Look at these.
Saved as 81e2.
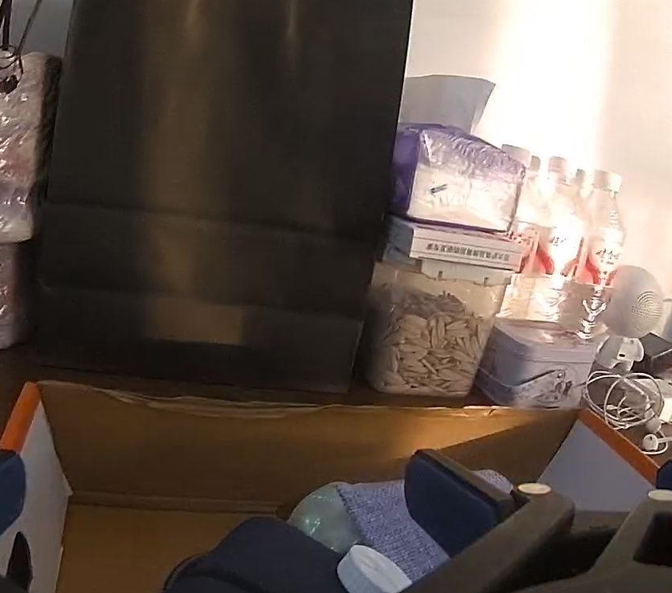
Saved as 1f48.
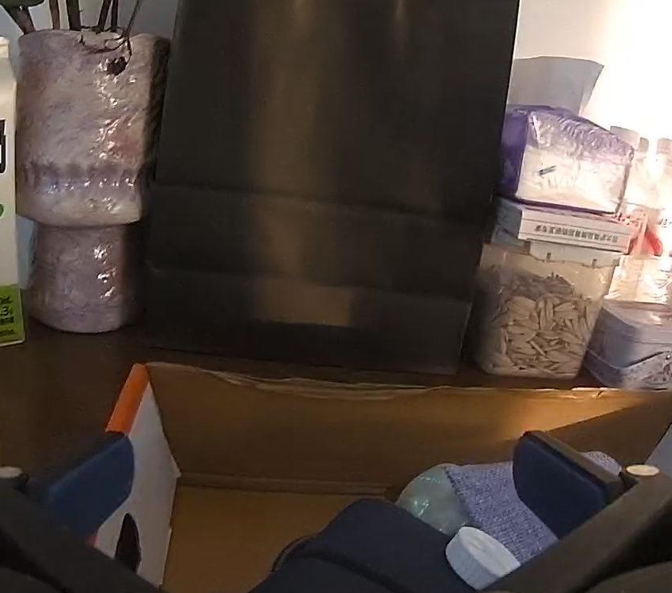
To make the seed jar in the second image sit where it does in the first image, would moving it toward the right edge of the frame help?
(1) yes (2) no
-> 2
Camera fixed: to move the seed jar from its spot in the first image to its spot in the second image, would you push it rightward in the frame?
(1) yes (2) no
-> 1
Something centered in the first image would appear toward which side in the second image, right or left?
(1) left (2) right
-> 2
